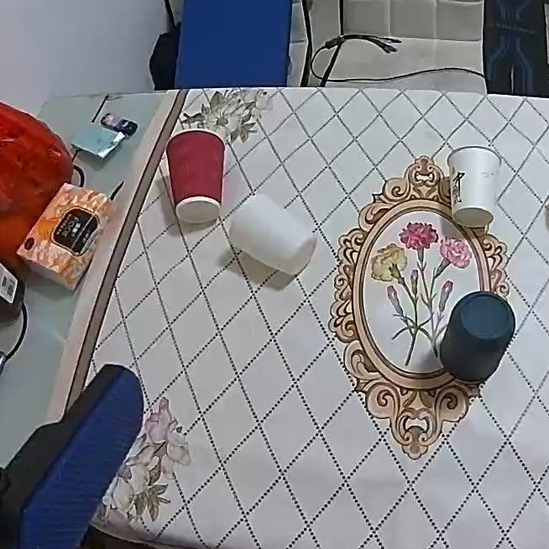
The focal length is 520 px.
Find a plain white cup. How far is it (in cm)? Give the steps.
Location: (271, 232)
Edges: (231, 211), (307, 265)
Size in pixels = sqrt((307 - 231)^2 + (265 - 211)^2) = 93 px
True size: about 11.2 cm
Distance = focal length * true size / size in pixels = 520 * 11.2 / 93 = 62.6 cm
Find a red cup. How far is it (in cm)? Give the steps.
Location: (194, 175)
Edges: (192, 226), (195, 129)
Size in pixels = sqrt((195 - 192)^2 + (226 - 129)^2) = 97 px
True size: about 13.3 cm
Distance = focal length * true size / size in pixels = 520 * 13.3 / 97 = 71.3 cm
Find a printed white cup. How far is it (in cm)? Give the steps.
Location: (473, 184)
Edges: (471, 146), (480, 230)
Size in pixels = sqrt((480 - 471)^2 + (230 - 146)^2) = 84 px
True size: about 10.9 cm
Distance = focal length * true size / size in pixels = 520 * 10.9 / 84 = 67.5 cm
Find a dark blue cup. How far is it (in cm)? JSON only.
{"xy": [478, 334], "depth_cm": 47.1}
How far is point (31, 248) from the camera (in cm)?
62.9
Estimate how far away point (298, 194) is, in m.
0.717
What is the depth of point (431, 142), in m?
0.757
